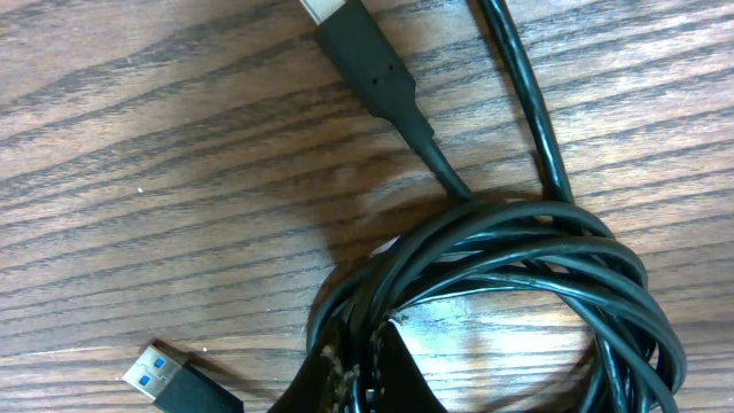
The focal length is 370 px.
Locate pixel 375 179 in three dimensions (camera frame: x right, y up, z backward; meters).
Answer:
(0.002, 0.007, -0.098)

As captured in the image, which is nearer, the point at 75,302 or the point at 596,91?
the point at 596,91

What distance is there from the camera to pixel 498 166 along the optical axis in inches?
3.79

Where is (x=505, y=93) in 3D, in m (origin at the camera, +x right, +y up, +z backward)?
(0.032, 0.027, -0.088)

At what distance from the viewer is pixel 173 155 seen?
0.10 metres

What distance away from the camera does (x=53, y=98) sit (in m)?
0.09

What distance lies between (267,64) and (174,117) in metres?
0.03

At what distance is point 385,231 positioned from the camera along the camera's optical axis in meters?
0.10

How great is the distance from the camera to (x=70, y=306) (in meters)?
0.12

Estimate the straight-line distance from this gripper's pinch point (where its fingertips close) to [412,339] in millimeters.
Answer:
32

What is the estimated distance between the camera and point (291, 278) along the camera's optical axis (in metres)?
0.11

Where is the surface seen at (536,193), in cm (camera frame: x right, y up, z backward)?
(4.5, 0.4, -9.9)

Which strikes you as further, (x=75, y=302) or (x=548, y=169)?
(x=75, y=302)

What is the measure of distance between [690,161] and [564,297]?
47 mm

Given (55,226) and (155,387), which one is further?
(155,387)

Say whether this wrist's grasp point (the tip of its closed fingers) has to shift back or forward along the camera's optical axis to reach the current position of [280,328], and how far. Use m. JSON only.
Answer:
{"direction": "forward", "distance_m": 0.025}

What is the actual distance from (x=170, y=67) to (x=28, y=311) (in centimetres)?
9.7

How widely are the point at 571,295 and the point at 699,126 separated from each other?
52 mm

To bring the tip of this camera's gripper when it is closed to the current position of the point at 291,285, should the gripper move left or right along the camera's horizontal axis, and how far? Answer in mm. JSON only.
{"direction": "left", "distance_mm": 22}

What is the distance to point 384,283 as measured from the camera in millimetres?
97

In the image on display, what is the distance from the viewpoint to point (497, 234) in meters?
0.10

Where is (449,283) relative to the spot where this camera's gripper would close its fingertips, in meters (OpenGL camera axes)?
(0.022, 0.013, -0.005)

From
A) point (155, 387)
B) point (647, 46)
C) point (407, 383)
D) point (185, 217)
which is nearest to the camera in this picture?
point (407, 383)

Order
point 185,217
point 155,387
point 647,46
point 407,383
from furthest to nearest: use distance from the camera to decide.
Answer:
point 155,387
point 185,217
point 647,46
point 407,383

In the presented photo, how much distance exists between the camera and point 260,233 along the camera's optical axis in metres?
0.10

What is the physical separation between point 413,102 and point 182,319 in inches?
3.87

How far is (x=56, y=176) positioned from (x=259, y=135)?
57 mm
